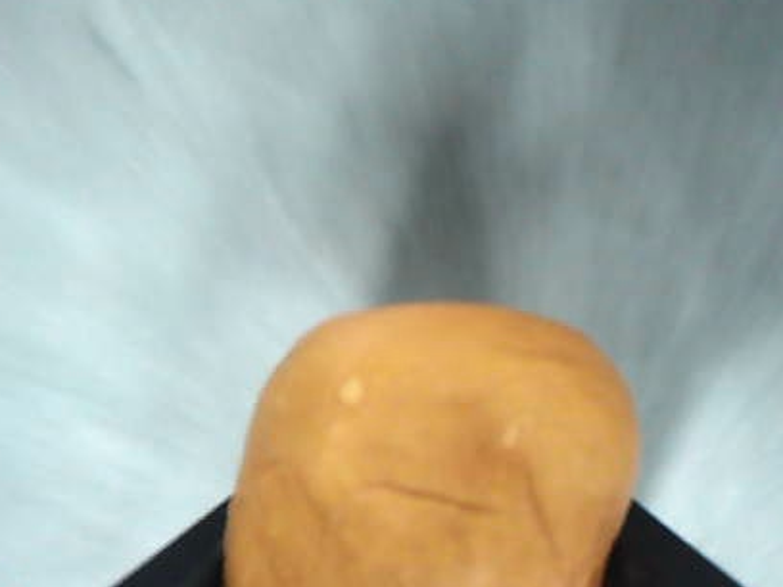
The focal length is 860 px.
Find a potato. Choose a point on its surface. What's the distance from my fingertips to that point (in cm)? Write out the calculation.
Where the fingertips would meet: at (421, 515), depth ≈ 12.3 cm
Potato: at (430, 501), depth ≈ 8.6 cm
Forward = object depth - fingertip depth = 8.6 - 12.3 = -3.7 cm
Right of the fingertips ≈ 0.1 cm
Down from the fingertips ≈ -1.0 cm
Distance = √(forward² + right² + down²) = √((-3.7)² + 0.1² + (-1.0)²) = 3.8 cm
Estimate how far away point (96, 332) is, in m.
0.16
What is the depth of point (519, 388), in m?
0.09
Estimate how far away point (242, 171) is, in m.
0.14
